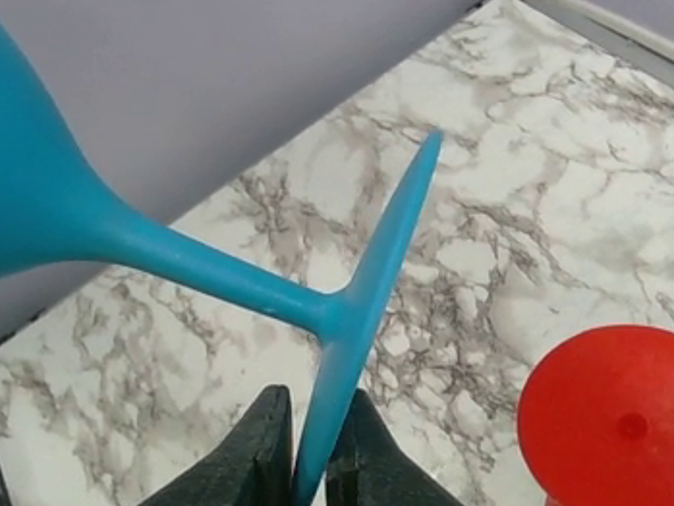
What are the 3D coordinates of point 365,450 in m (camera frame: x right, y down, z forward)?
(0.004, 0.028, 0.104)

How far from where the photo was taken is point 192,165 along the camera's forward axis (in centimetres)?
84.2

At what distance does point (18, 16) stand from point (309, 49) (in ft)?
0.975

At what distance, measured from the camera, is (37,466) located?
680 mm

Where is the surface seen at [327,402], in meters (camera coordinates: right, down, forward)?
(-0.002, 0.024, 0.119)

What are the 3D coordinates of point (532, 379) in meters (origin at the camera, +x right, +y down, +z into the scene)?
(0.070, 0.045, 0.269)

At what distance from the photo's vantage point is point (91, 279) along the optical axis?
827 millimetres

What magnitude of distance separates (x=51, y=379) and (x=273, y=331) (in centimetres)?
23.6

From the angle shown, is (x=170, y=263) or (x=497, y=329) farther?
(x=497, y=329)

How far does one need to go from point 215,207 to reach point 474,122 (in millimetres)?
279

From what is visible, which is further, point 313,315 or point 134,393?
point 134,393

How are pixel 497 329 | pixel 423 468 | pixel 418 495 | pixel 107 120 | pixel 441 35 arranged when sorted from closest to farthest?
pixel 418 495, pixel 423 468, pixel 497 329, pixel 107 120, pixel 441 35

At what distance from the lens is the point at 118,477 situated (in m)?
0.643

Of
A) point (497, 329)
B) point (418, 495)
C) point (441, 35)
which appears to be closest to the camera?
point (418, 495)

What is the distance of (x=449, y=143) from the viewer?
74.8 centimetres

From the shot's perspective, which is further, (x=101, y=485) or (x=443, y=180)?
(x=443, y=180)

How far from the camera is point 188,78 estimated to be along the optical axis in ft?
2.572

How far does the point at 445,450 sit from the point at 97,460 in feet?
1.023

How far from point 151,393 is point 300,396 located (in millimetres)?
149

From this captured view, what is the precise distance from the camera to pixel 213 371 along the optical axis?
0.678 m

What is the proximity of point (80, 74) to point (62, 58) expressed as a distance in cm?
2.2

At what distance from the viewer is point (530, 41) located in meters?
0.798

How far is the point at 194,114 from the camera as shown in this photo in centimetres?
81.0
